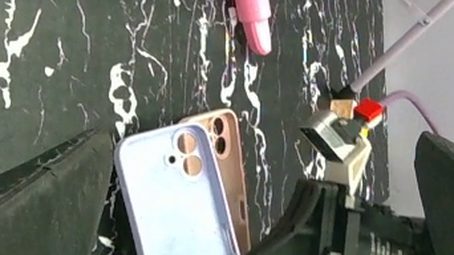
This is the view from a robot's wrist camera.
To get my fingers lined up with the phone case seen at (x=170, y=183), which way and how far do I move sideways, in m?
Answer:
0.072 metres left
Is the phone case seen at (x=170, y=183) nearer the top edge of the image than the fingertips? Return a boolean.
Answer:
false
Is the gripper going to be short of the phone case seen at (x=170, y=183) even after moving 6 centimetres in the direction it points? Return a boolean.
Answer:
true
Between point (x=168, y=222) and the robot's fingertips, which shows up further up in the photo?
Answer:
the robot's fingertips
